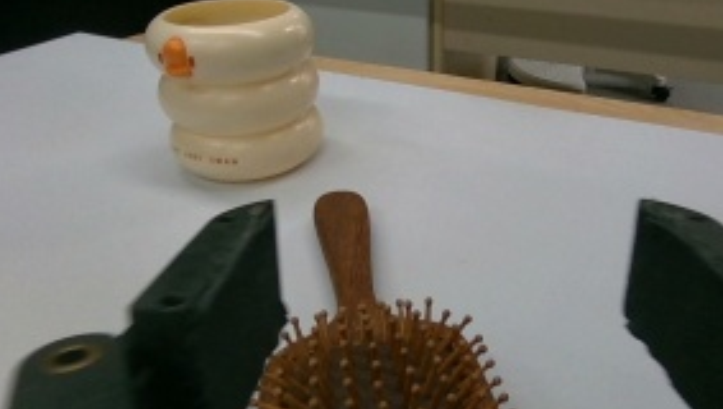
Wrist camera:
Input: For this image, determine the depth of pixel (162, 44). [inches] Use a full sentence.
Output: In camera coordinates, pixel (162, 44) has a depth of 12.7 inches.
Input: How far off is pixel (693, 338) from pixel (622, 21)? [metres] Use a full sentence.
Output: Taking depth into account, pixel (622, 21) and pixel (693, 338) are 1.448 metres apart.
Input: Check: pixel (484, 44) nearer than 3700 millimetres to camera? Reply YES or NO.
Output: YES
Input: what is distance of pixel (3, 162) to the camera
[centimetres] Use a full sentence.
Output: Measured from the camera, pixel (3, 162) is 41.4 centimetres away.
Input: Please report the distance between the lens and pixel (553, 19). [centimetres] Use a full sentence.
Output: From the viewpoint of this photo, pixel (553, 19) is 140.3 centimetres away.
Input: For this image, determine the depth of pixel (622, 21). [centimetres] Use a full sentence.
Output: The range from the camera to pixel (622, 21) is 131.6 centimetres.
